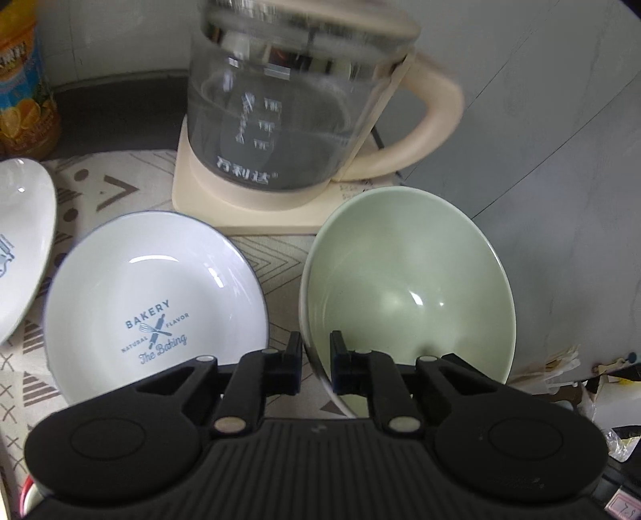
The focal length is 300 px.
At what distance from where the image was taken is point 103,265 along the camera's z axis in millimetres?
194

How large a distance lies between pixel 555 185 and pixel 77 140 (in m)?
0.978

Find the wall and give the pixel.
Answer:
[561, 160]

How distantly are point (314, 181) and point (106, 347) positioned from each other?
0.216 m

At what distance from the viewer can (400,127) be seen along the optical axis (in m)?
0.451

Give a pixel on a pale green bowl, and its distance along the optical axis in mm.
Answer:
[405, 288], 225 mm

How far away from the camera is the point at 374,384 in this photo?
8.0 centimetres

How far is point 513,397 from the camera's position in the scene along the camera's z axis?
6.1 centimetres

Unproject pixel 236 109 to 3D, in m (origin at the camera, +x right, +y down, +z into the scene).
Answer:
(-0.049, -0.096, 0.157)

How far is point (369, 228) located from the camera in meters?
0.206

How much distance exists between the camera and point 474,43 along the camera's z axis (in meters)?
0.288

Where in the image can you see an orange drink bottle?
[24,92]

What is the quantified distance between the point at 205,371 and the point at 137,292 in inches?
6.61

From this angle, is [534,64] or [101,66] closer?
[101,66]

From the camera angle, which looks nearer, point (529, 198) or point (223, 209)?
point (223, 209)

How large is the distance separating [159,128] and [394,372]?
33.0cm

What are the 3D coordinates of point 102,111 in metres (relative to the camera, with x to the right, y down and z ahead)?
(-0.252, -0.184, 0.247)

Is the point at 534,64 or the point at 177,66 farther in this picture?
the point at 534,64

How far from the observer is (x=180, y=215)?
0.710ft

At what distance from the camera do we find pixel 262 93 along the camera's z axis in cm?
14.7

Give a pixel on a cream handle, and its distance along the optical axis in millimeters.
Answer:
[448,107], 183 millimeters
